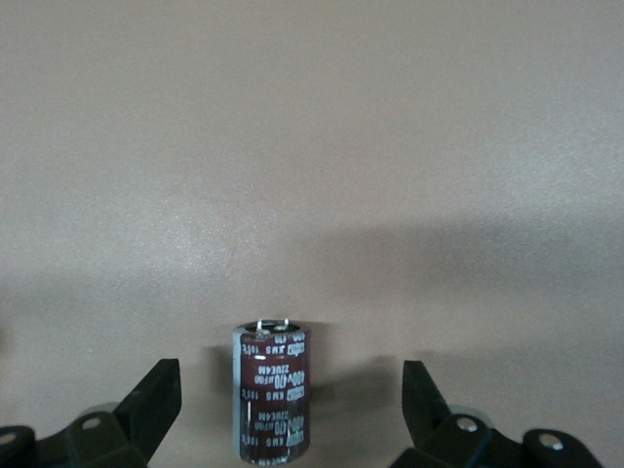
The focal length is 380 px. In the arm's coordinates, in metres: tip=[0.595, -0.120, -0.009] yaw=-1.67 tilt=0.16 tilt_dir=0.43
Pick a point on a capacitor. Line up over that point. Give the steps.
Capacitor: at (271, 348)
Spot straight below the gripper: (291, 380)
Gap right in the picture ≈ -0.001 m
Gap up in the picture ≈ 0.021 m
Picture right, in the arm's axes = (cos(yaw), sin(yaw)) = (cos(-1.67), sin(-1.67)) = (-0.099, -0.995)
Picture up, in the arm's axes = (-sin(yaw), cos(yaw)) = (0.995, -0.099)
Move = gap right × picture right + gap up × picture up = -0.001 × (-0.099, -0.995) + 0.021 × (0.995, -0.099) = (0.021, -0.001) m
Goal = tip + move = (0.595, -0.120) + (0.021, -0.001) = (0.616, -0.121) m
Length of the move = √(0.021² + (-0.001)²) = 0.021 m
Lined up before moving (within 0.02 m)? 0.021 ≥ 0.02, so no
